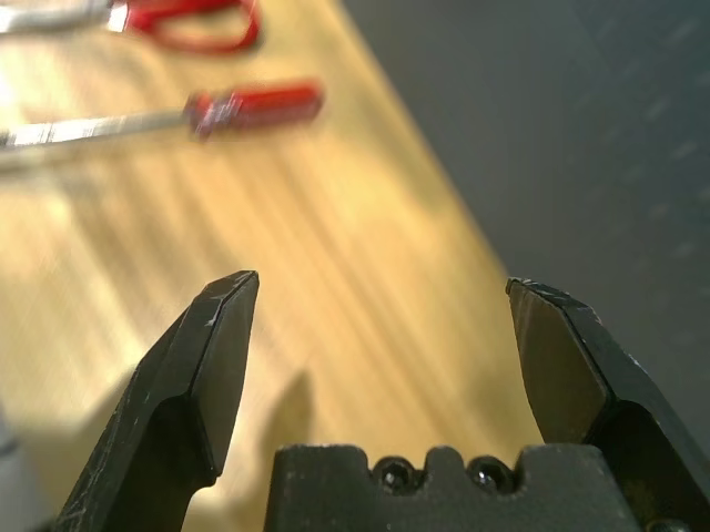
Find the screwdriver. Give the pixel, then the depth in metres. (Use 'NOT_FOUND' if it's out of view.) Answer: (239, 108), 0.252 meters
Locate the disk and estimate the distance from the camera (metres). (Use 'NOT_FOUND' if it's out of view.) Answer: NOT_FOUND
